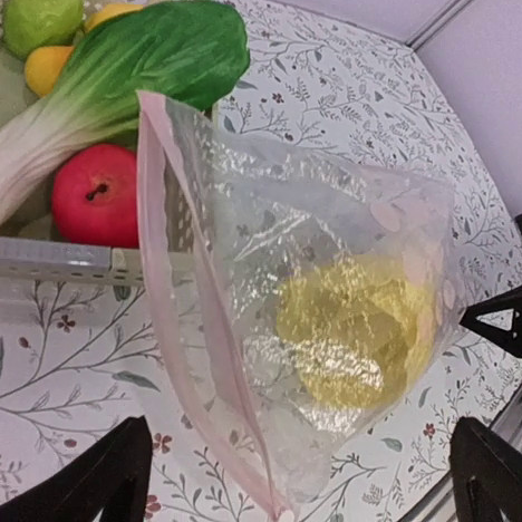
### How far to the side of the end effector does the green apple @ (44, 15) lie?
Close to 21.1 centimeters to the left.

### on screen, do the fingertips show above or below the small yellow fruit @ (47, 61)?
The fingertips appear below the small yellow fruit @ (47, 61) in the shot.

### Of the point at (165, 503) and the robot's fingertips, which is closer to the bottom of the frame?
The point at (165, 503) is closer to the bottom edge than the robot's fingertips.

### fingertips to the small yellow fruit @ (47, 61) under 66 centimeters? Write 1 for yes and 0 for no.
1

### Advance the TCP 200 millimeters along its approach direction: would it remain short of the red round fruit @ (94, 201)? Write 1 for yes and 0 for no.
0

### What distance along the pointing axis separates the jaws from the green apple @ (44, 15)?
About 22.0 centimeters, forward only.

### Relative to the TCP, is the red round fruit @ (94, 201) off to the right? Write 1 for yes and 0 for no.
0

